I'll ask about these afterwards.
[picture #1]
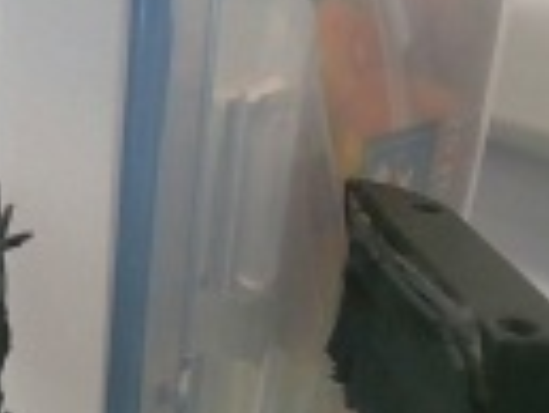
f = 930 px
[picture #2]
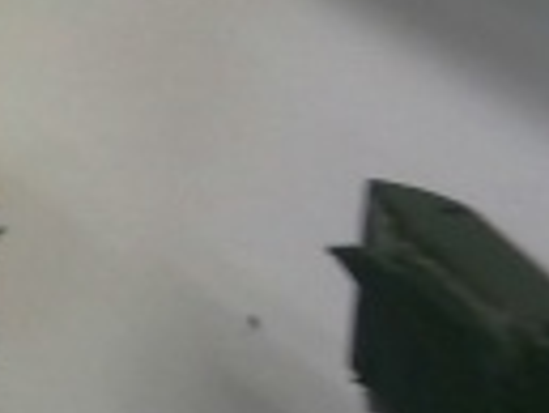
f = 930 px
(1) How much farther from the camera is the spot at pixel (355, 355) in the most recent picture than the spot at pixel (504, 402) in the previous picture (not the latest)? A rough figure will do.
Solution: 24mm
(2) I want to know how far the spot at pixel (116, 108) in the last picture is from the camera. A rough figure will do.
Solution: 153mm
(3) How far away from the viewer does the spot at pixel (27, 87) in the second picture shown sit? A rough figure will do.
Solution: 153mm
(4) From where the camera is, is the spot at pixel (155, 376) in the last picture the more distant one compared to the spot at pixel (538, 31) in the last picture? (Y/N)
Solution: N
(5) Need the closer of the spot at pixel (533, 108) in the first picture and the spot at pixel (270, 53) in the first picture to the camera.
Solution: the spot at pixel (270, 53) in the first picture
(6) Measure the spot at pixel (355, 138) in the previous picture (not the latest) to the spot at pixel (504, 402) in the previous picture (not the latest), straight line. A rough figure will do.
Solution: 41mm
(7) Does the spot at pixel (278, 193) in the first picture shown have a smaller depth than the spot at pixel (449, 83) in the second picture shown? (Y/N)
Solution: Y
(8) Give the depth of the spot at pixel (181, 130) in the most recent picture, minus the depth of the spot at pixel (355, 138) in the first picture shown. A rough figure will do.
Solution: 43mm
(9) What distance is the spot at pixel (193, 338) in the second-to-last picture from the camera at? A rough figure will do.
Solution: 92mm
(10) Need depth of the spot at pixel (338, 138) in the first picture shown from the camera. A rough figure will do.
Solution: 104mm
